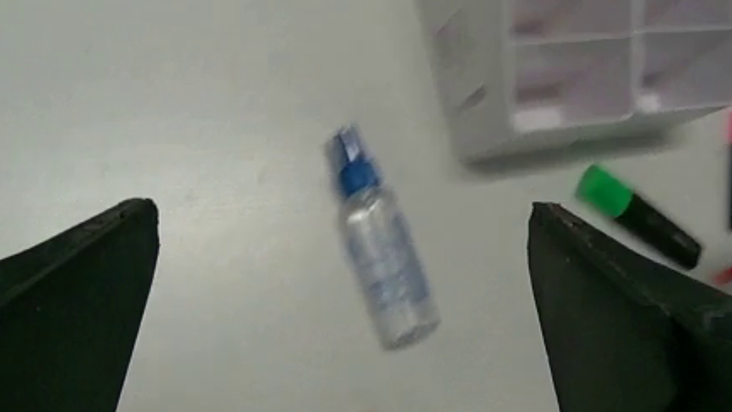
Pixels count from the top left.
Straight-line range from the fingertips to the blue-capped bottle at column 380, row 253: twenty-five centimetres.
